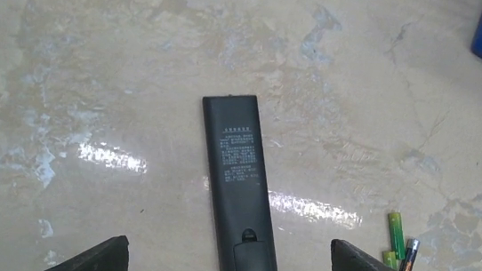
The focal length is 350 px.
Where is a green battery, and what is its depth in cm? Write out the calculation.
Pixel: (395, 219)
Endpoints: (394, 212), (399, 259)
Apparent span = √((399 − 394)² + (259 − 212)²) = 47 px
True span ≈ 4.3 cm
Depth = focal length × true span ÷ apparent span = 350 × 4.3 ÷ 47 = 32.0 cm
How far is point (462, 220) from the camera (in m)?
0.345
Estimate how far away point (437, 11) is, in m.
0.359
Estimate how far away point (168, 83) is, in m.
0.290
